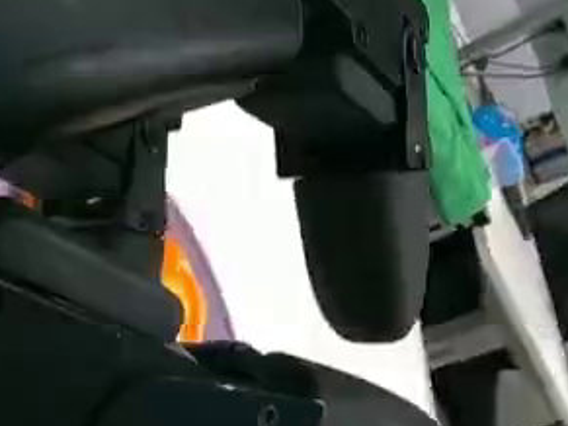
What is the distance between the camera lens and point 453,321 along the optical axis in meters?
1.288

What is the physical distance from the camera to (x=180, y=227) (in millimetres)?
412

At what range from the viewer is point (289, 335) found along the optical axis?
1.813ft

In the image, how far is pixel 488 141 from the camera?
4.429 feet

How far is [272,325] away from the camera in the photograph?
53.0 centimetres

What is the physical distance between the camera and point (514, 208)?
157.8 cm

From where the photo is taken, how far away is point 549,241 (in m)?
2.057

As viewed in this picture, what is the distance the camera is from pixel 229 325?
0.416 metres

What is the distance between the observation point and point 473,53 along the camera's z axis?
1511 mm
